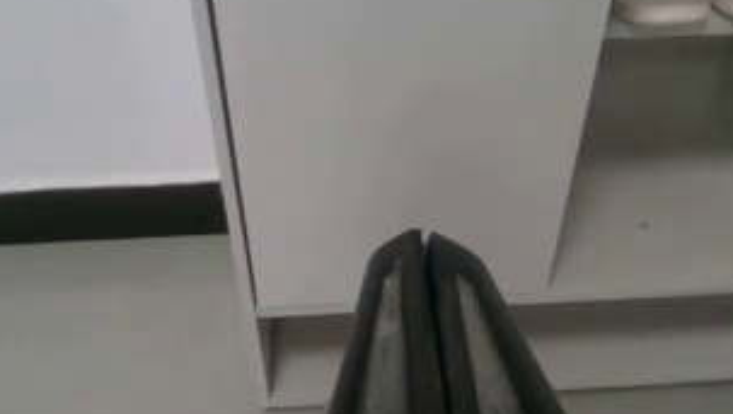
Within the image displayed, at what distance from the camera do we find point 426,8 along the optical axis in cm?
50.1

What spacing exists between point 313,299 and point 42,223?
1.373ft

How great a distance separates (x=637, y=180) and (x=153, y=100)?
49.4 centimetres

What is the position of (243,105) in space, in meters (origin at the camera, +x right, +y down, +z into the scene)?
(-0.079, -0.064, 0.527)

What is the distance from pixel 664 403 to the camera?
775 millimetres

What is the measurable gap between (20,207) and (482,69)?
0.592m

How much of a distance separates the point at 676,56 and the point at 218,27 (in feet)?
1.767

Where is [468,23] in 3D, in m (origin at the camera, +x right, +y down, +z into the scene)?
(0.063, -0.112, 0.511)

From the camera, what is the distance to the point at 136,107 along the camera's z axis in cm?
83.9

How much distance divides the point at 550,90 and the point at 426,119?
0.085 m

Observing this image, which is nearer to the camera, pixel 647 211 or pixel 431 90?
pixel 431 90

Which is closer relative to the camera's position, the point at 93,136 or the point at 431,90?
the point at 431,90

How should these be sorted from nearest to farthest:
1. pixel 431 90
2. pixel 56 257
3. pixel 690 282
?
pixel 431 90 < pixel 690 282 < pixel 56 257

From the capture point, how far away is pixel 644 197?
779mm

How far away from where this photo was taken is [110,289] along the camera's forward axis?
87.3cm

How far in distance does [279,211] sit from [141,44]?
0.307 metres

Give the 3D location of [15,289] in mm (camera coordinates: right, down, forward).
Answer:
(-385, 91, 872)

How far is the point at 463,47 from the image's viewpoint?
521 millimetres

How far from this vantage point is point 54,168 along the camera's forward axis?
2.868ft

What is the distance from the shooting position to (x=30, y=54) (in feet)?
2.605

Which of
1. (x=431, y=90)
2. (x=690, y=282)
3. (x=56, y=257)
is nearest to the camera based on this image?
(x=431, y=90)

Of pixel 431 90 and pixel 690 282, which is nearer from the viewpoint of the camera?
pixel 431 90

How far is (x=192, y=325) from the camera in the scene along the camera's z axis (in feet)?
2.747
